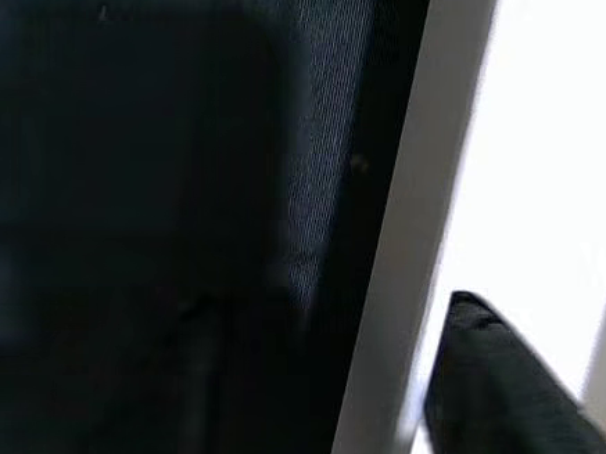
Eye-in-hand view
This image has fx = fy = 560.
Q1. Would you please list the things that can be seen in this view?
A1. A dark shadowy area, a finely textured dark blue-grey surface, a grey diagonal strip, a bright white area and a dark blurred shape.

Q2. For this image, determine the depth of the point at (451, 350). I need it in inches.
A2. roughly 3.3 in

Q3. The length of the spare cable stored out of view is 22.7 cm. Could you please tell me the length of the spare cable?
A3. 22.7 cm

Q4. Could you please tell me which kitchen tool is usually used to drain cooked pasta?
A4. A colander

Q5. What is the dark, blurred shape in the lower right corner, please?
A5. Unclear; possibly a gripper finger

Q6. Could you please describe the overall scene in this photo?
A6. The photo is a dim, blurry close-up, with a very dark area filling most of the left side and a finely textured dark blue-grey patch near the top middle. A grey strip runs diagonally beside a very bright white area on the right. A dark, blurred shape pokes in at the lower right.

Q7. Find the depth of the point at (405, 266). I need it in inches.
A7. roughly 3.4 in

